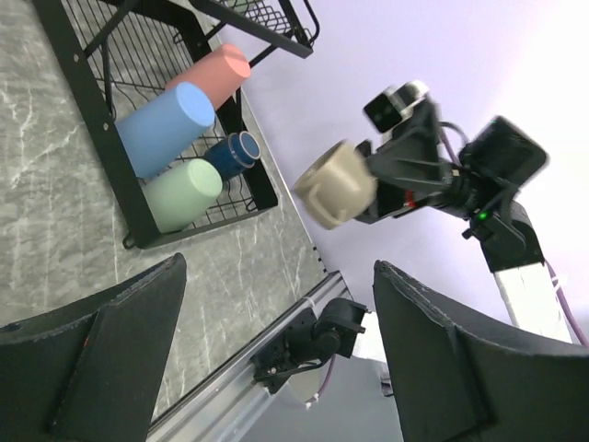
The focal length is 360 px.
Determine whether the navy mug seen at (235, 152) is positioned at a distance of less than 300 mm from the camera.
No.

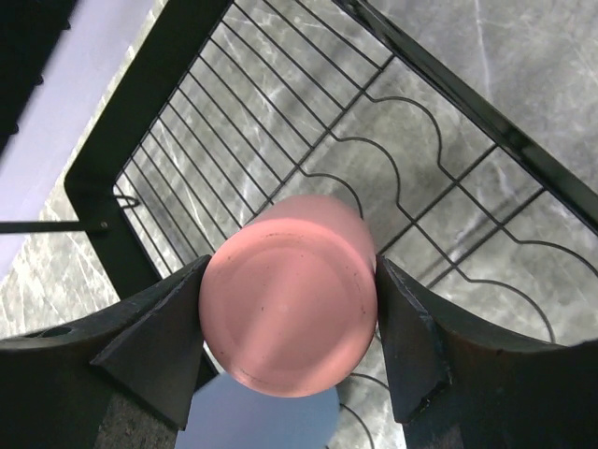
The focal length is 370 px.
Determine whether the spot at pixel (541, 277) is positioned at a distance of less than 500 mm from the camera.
Yes.

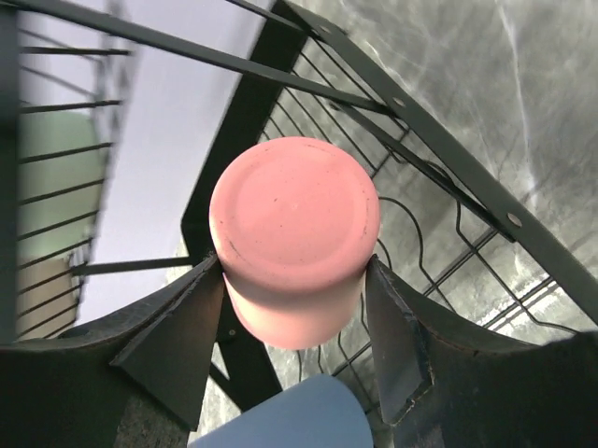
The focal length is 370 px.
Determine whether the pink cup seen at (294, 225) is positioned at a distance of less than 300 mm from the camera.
Yes.

